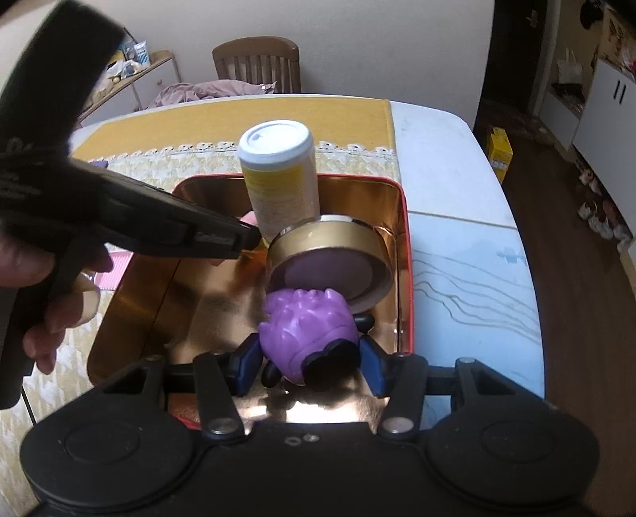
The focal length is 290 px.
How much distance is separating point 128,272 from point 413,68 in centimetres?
117.5

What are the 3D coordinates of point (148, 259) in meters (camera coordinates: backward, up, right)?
(-0.200, 0.010, -0.122)

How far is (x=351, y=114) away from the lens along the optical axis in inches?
15.66

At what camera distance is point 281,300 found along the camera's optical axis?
14.2cm

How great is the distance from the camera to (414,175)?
0.310m

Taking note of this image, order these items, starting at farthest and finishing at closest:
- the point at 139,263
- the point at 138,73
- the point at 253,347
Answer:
the point at 138,73
the point at 139,263
the point at 253,347

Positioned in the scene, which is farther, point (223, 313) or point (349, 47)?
point (349, 47)

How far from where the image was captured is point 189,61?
3.197ft

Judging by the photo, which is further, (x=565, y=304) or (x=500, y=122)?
(x=500, y=122)

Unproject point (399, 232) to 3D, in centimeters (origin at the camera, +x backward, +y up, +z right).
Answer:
(-20.1, 2.8, 6.2)

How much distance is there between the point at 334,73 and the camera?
3.204ft

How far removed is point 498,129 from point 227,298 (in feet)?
5.292

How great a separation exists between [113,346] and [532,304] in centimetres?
33.0

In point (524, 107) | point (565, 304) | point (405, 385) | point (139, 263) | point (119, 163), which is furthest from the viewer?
point (524, 107)

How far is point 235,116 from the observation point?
1.401ft

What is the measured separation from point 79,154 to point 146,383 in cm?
68.1

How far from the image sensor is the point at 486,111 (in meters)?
1.899

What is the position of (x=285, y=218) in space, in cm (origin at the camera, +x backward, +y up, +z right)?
(-18.1, 3.3, -1.6)

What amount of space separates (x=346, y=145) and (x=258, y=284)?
0.718ft

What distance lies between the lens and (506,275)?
228 mm

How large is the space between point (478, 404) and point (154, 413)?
77mm

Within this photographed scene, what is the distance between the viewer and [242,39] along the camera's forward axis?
2.783ft
